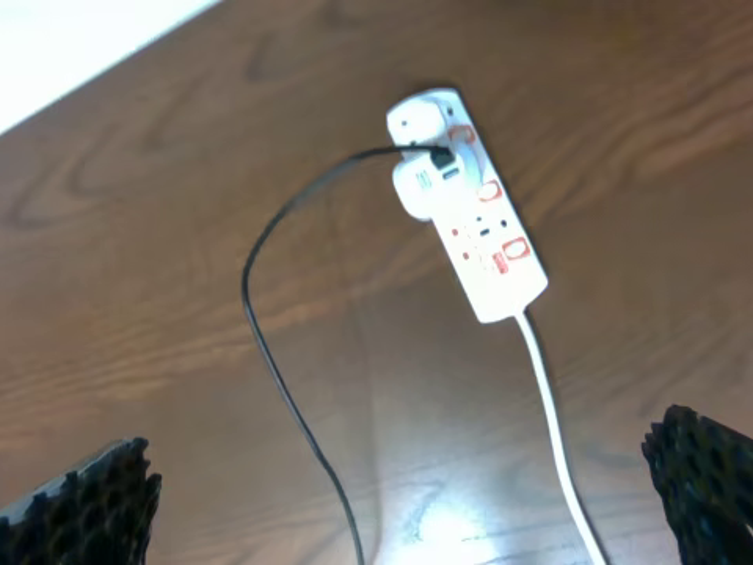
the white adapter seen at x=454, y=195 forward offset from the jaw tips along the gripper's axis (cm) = 32.3
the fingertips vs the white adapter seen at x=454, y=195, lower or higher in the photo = lower
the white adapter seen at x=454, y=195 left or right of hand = right
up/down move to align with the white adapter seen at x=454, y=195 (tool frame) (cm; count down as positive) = 3.5
